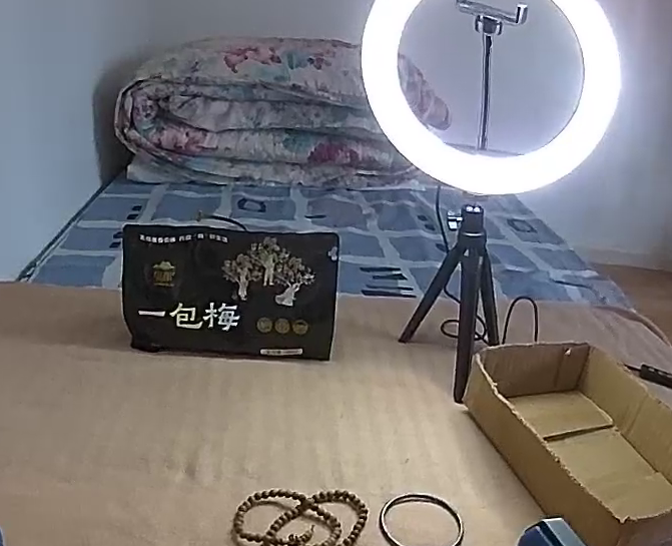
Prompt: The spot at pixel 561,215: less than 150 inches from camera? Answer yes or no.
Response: yes

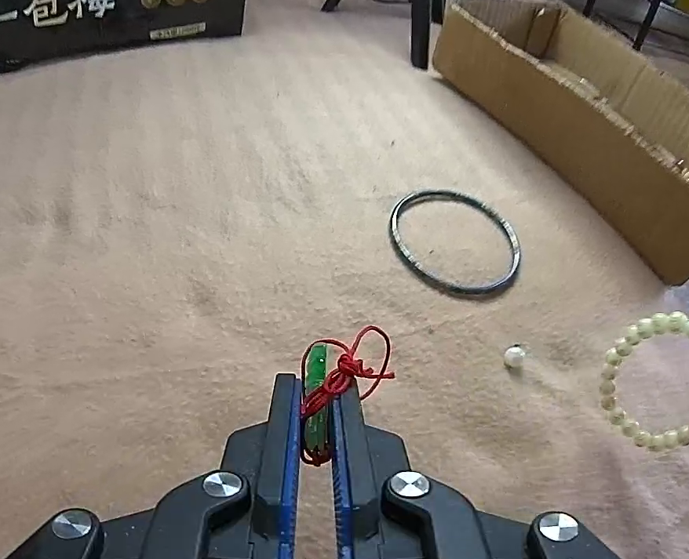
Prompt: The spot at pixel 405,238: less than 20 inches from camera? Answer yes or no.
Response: yes

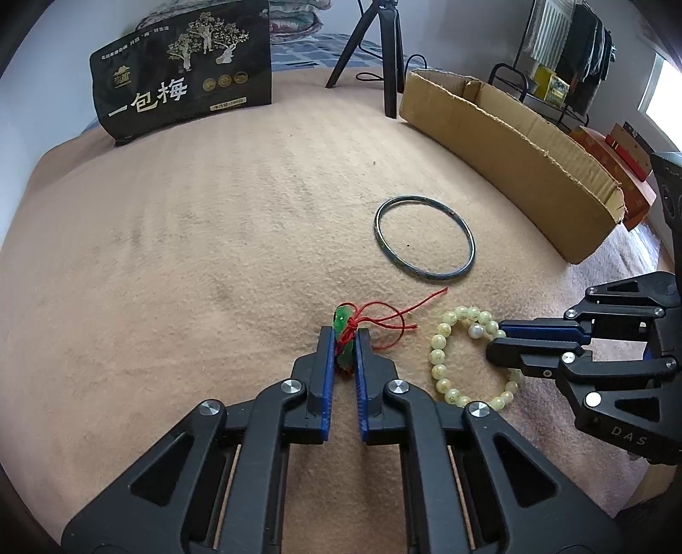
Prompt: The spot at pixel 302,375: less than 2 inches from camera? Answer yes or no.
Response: no

